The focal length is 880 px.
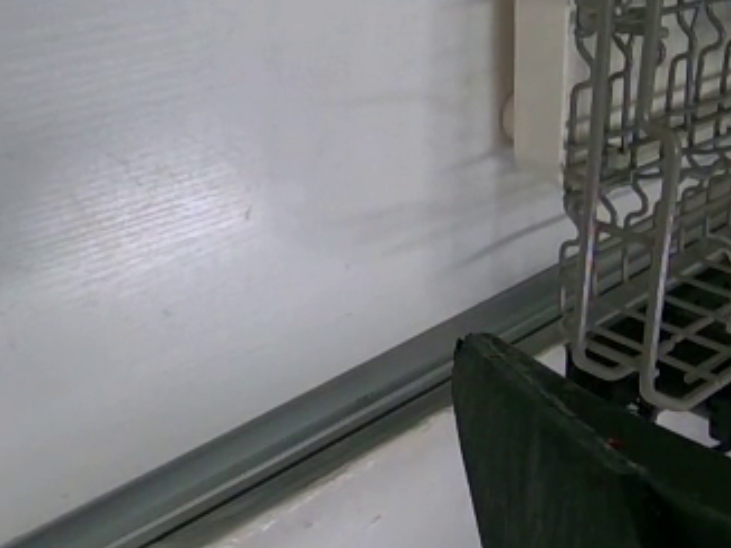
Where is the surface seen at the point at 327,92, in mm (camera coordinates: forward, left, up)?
(404, 18, 84)

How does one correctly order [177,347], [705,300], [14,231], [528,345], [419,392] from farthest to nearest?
[705,300], [528,345], [419,392], [177,347], [14,231]

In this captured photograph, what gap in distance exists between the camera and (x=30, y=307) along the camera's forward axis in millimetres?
335

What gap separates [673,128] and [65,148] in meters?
0.344

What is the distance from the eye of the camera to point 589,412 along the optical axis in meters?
0.107

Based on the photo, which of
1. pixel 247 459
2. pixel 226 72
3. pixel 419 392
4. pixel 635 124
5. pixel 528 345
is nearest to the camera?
pixel 226 72

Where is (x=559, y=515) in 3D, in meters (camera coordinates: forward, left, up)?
(0.103, -0.022, -0.027)

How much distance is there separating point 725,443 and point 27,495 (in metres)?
0.447

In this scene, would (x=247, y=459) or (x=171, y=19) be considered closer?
(x=171, y=19)

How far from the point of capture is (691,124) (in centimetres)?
52.8

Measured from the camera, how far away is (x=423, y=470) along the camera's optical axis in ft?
1.767

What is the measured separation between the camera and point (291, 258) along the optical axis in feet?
1.384

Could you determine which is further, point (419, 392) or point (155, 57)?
point (419, 392)

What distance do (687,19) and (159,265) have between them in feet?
1.045

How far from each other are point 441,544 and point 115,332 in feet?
0.996

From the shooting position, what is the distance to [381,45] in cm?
41.7

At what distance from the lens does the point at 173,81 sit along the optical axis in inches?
13.66

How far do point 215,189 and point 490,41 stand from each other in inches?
7.03

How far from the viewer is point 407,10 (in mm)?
421

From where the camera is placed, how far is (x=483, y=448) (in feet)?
0.441

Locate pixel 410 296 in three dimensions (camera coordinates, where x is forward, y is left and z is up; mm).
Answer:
(489, -23, -12)

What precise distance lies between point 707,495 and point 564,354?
20.79 inches

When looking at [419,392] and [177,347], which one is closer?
[177,347]
